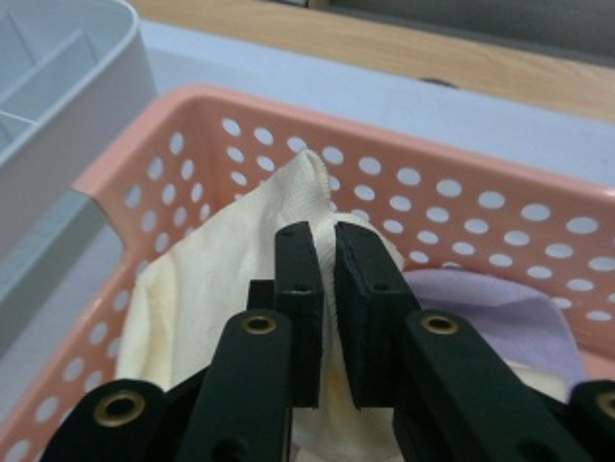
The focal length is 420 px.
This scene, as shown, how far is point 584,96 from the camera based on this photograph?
0.319 m

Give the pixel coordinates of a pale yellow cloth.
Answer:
(206, 280)

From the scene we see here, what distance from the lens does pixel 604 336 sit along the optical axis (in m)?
0.185

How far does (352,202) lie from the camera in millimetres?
182

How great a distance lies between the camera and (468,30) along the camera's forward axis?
4.497 feet

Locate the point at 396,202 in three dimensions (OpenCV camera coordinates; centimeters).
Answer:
(3.6, -1.1, 17.1)

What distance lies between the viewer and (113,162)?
14.6cm

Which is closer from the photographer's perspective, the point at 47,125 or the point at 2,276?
the point at 2,276

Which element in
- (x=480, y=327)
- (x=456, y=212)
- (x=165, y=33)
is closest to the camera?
(x=456, y=212)

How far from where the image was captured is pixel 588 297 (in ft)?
0.563

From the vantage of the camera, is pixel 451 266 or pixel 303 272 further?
pixel 451 266

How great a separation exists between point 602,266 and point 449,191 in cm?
6.1

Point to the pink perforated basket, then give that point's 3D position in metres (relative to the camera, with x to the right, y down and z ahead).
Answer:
(555,226), at (0.087, -0.002, 0.152)

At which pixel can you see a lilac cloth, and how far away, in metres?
[497,297], 0.173 metres

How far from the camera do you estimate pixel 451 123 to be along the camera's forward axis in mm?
276

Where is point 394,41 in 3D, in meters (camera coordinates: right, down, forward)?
(0.073, -0.160, 0.359)

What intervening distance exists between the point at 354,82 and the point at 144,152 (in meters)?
0.189

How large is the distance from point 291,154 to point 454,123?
0.489 ft

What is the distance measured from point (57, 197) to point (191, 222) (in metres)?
0.061

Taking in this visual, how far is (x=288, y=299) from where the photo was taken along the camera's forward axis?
0.078m
